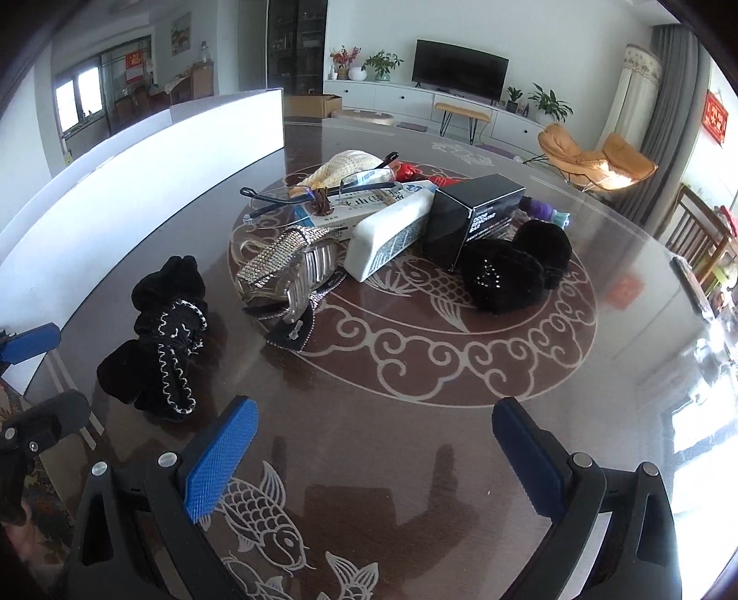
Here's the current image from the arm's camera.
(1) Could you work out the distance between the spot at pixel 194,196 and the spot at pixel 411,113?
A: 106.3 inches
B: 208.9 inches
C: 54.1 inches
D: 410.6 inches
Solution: A: 106.3 inches
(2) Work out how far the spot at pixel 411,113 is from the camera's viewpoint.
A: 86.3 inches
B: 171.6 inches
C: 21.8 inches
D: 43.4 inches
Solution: A: 86.3 inches
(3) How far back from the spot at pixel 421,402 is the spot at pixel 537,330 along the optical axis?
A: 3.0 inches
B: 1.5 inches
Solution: B: 1.5 inches
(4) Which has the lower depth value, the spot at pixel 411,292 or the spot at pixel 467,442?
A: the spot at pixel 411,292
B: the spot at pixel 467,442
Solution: B: the spot at pixel 467,442
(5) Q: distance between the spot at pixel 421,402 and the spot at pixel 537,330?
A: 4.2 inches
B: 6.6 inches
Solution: A: 4.2 inches
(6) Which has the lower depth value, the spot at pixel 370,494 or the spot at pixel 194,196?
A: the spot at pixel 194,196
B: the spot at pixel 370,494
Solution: B: the spot at pixel 370,494
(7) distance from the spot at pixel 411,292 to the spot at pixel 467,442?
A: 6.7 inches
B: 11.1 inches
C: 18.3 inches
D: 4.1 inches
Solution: D: 4.1 inches
